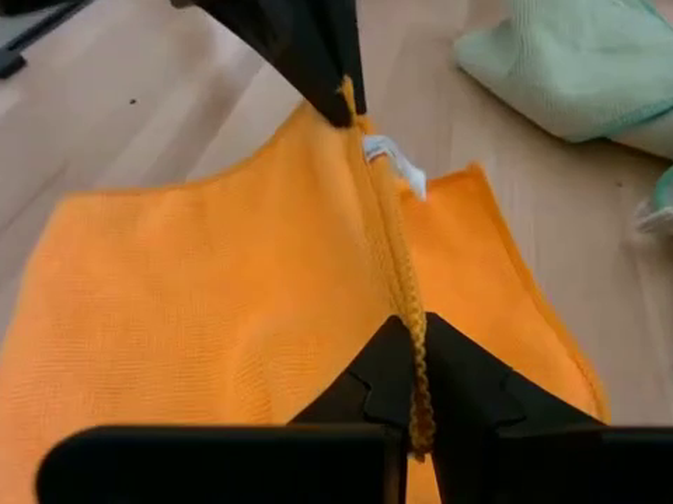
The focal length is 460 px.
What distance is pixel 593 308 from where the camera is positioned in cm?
18.8

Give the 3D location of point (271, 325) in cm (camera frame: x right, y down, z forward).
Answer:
(-2.5, 2.8, 17.8)

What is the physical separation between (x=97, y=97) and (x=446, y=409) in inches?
12.61

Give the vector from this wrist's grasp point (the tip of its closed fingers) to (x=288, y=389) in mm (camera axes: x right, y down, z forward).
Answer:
(-34, 29, 50)

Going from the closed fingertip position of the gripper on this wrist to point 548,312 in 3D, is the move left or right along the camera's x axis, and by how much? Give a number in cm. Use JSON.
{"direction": "right", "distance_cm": 6.8}

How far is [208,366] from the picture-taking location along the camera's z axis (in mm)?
171

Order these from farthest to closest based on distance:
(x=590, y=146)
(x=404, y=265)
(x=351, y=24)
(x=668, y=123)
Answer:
(x=590, y=146)
(x=668, y=123)
(x=351, y=24)
(x=404, y=265)

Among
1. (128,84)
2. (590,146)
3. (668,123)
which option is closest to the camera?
(668,123)

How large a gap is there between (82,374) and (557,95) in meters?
0.263

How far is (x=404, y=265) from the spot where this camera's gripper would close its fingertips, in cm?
1.8

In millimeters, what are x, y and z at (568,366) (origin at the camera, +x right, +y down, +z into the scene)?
(85, 42, 161)

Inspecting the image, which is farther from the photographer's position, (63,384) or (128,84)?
(128,84)

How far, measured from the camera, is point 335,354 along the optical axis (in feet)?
0.532

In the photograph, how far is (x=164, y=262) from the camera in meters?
0.202

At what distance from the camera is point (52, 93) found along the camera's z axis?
31.6 centimetres

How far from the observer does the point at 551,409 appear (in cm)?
6.0

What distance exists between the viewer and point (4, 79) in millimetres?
329

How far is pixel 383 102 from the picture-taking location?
29.6 cm

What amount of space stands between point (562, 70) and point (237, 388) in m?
0.241

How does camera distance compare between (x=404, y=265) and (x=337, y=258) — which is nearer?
(x=404, y=265)

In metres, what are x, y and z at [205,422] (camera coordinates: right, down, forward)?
(-0.044, 0.058, 0.157)

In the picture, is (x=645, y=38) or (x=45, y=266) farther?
(x=645, y=38)

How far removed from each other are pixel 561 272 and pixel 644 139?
3.79 inches

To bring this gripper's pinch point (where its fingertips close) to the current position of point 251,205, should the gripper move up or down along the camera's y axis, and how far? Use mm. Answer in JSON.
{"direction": "up", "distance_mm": 41}

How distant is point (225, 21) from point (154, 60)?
7.70 inches

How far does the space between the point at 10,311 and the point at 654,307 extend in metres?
0.275

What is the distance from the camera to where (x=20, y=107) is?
1.002 ft
